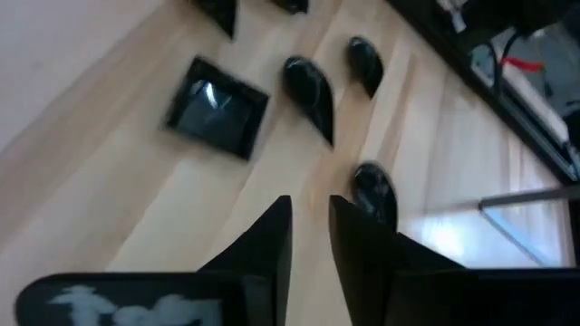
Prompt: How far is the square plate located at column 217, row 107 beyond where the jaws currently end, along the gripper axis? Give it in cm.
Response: 11.7

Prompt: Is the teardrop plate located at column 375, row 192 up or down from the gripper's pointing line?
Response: down

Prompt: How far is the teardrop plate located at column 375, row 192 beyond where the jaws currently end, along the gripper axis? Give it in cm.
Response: 14.4

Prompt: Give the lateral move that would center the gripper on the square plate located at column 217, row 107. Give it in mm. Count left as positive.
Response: 61

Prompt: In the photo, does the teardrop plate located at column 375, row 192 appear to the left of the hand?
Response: nope

